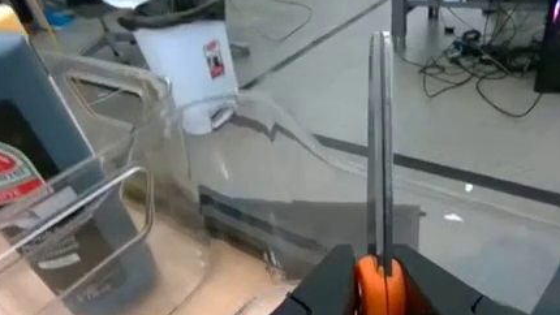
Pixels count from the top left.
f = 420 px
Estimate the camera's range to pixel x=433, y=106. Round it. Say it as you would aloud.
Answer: two hundred three centimetres
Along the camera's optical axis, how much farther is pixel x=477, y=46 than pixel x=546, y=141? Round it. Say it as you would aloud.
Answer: eighty centimetres
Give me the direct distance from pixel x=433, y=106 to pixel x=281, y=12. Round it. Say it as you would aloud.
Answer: one hundred ninety-four centimetres
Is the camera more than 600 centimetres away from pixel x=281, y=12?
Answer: no
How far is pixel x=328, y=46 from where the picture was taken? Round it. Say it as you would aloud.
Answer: two hundred eighty-five centimetres
